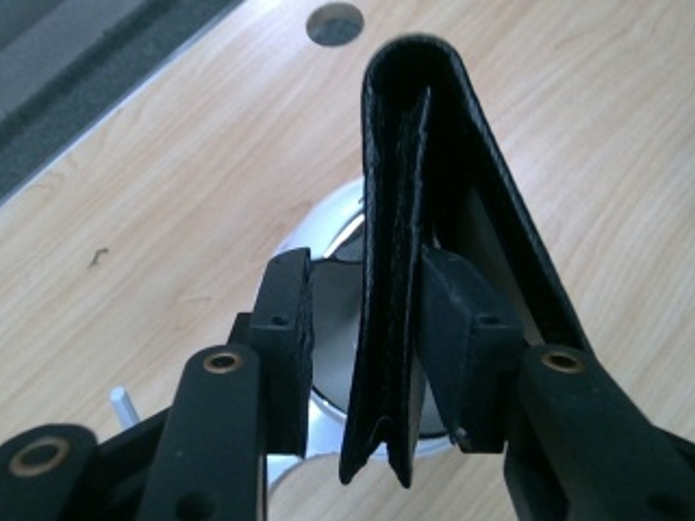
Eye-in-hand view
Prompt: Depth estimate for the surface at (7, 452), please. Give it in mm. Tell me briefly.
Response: Roughly 54 millimeters.

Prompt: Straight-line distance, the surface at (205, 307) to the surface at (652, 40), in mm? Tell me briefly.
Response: Estimated: 387 millimeters.

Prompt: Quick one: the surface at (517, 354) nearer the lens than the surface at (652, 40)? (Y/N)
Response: Y

